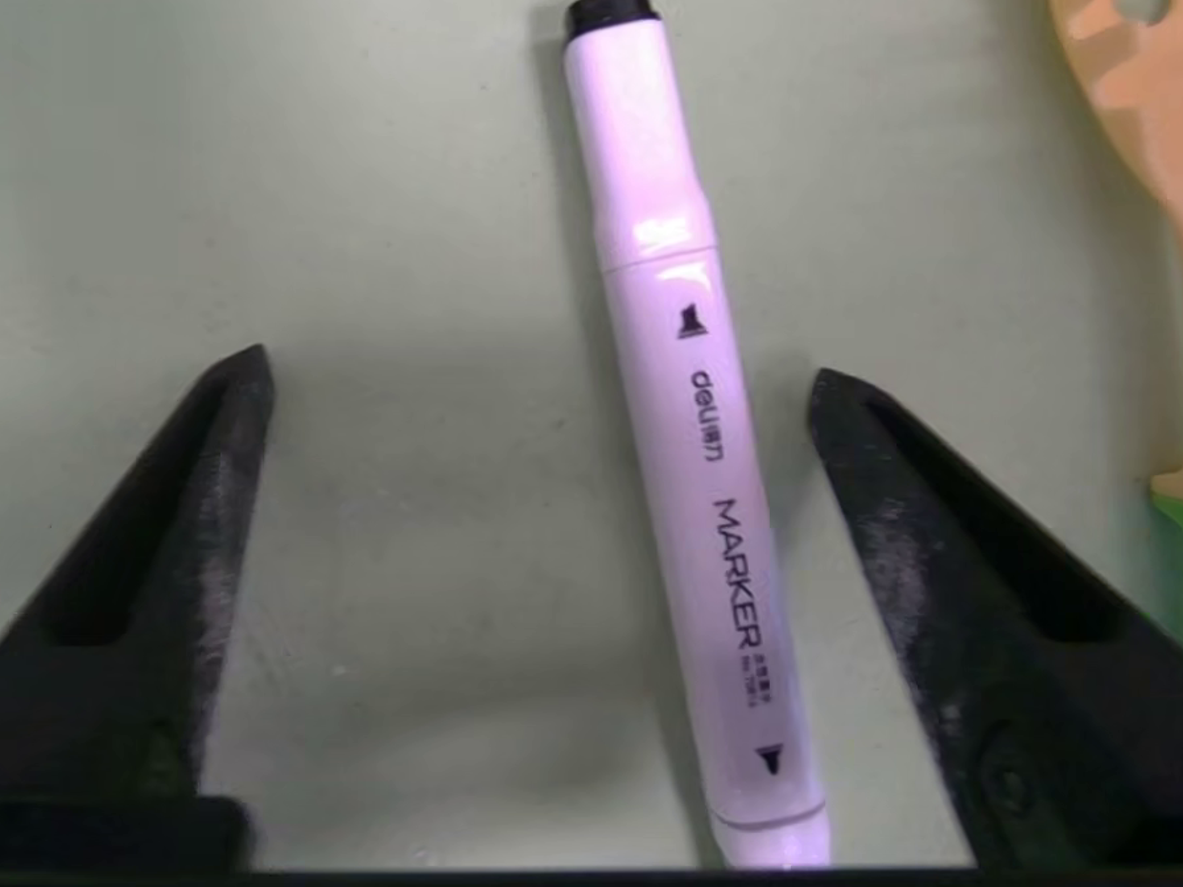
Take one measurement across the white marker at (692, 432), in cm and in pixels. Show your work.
Real size ≈ 1.6 cm
Endpoints: (635, 444), (752, 421)
Size in the image = √((752 − 635)² + (444 − 421)²) = 119 px
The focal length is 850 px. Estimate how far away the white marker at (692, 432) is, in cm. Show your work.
Distance from the camera = focal length × real size / size in the image = 850 × 1.6 / 119 = 11.4 cm
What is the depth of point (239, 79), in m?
0.123
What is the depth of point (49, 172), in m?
0.123
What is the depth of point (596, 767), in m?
0.133
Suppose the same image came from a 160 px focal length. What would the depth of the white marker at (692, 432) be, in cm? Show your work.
Distance from the camera = focal length × real size / size in the image = 160 × 1.6 / 119 = 2.2 cm
